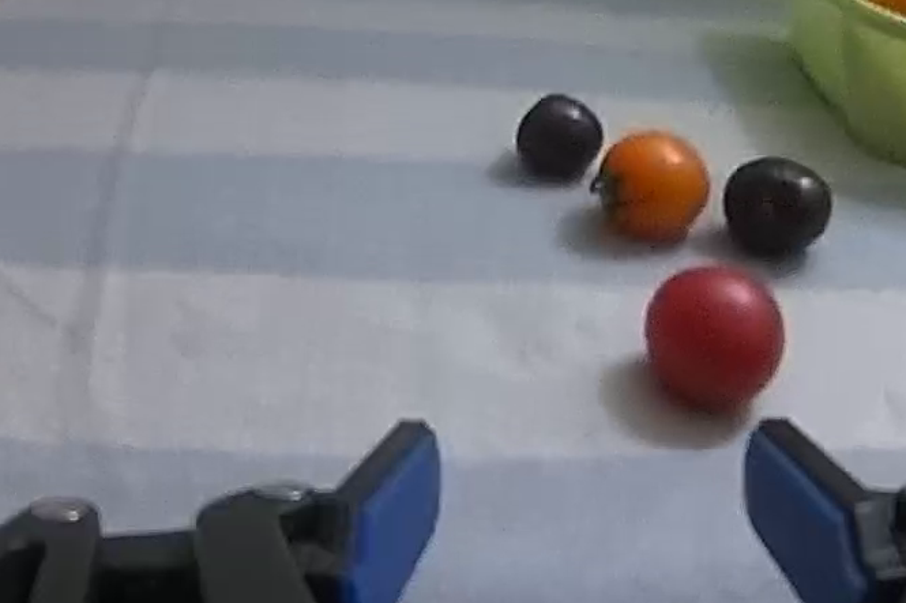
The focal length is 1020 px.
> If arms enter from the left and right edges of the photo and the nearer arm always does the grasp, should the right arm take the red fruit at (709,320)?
Yes
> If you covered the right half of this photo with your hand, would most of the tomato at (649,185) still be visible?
No
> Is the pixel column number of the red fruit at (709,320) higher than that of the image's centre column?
Yes
